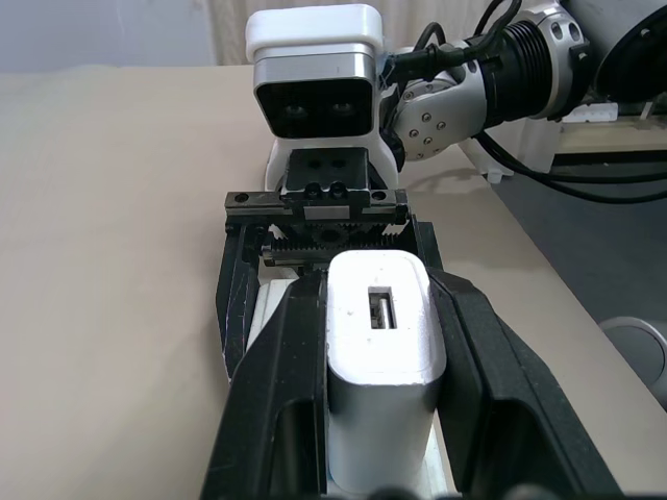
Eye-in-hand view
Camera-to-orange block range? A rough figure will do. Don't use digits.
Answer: no orange block in this image
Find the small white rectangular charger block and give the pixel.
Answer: [380, 365]
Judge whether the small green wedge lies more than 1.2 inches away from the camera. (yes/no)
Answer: small green wedge not visible
